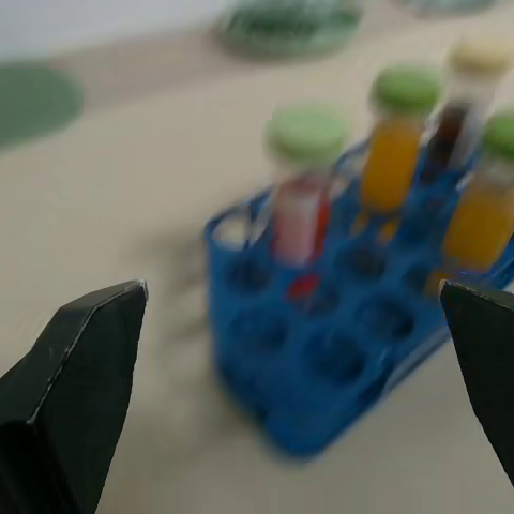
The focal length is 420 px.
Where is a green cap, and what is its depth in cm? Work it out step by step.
Pixel: (408, 90)
Opposite edges: (373, 86), (440, 92)
Size in the image = √((440 − 373)² + (92 − 86)²) = 67 px
True size ≈ 3.4 cm
Distance from the camera = focal length × true size ÷ size in the image = 420 × 3.4 ÷ 67 = 21.3 cm
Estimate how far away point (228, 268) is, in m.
0.223
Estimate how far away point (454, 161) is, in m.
0.278
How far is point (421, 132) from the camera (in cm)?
22.5
